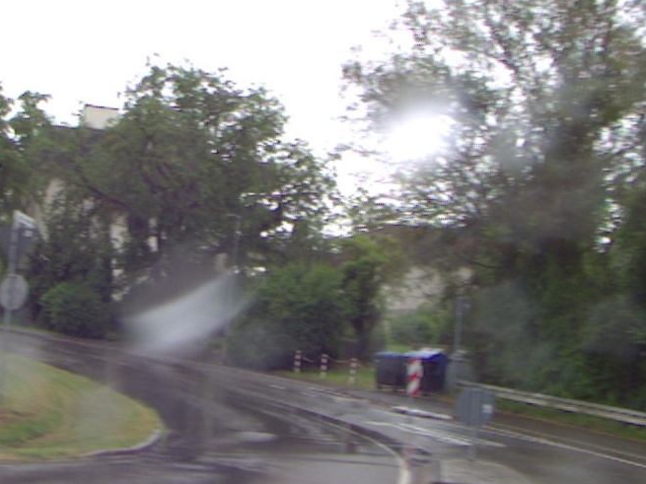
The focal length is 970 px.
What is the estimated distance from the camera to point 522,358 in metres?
30.9

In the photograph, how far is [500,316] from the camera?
32.2 meters

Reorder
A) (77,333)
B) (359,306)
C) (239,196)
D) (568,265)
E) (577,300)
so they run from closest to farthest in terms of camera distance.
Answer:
(577,300), (568,265), (359,306), (77,333), (239,196)

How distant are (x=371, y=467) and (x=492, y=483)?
266 centimetres

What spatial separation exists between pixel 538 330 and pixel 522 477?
1735 cm

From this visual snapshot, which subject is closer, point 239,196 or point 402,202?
point 402,202

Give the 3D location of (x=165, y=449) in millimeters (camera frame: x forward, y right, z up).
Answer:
(16397, -2691, -3408)

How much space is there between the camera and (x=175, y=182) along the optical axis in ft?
176

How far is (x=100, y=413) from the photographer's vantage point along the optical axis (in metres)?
19.2

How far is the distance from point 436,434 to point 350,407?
18.5 ft

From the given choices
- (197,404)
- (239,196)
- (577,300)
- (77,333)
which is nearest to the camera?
(197,404)

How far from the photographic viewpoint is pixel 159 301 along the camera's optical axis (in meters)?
47.9

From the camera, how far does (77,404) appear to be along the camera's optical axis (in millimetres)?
20344

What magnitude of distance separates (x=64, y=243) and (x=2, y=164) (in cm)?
1879

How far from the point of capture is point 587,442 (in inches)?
894

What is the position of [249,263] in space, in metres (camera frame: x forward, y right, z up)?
(59.15, -4.52, -1.25)

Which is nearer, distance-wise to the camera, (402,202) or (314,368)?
(402,202)

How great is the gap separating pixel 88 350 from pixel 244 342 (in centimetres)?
1101

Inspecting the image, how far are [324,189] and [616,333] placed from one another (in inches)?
884

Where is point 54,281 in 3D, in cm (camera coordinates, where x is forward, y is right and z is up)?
(5745, -1620, -216)

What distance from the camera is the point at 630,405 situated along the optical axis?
2871 centimetres

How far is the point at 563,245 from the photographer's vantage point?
31.7m

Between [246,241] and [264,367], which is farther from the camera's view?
[246,241]
